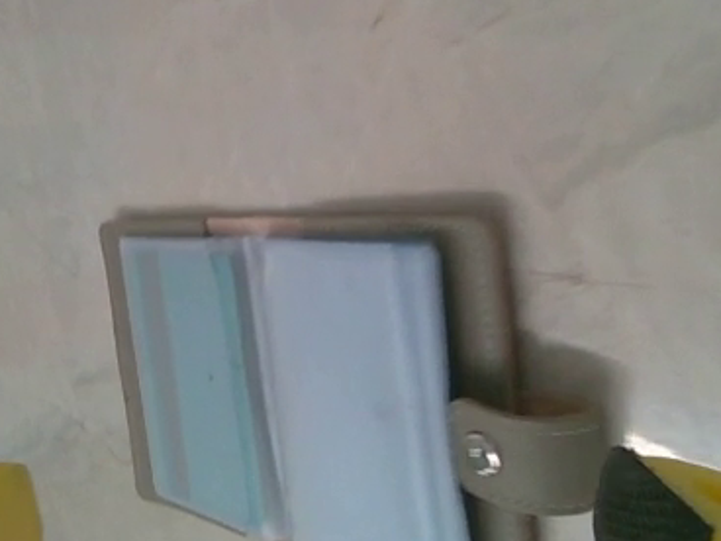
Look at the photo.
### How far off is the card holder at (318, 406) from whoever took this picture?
approximately 0.21 m

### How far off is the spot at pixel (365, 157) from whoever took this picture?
approximately 0.20 m

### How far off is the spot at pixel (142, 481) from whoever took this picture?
approximately 0.28 m

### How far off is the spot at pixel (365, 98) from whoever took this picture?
approximately 0.19 m

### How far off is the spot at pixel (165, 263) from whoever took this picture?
approximately 0.24 m

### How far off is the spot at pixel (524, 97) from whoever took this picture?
approximately 0.16 m

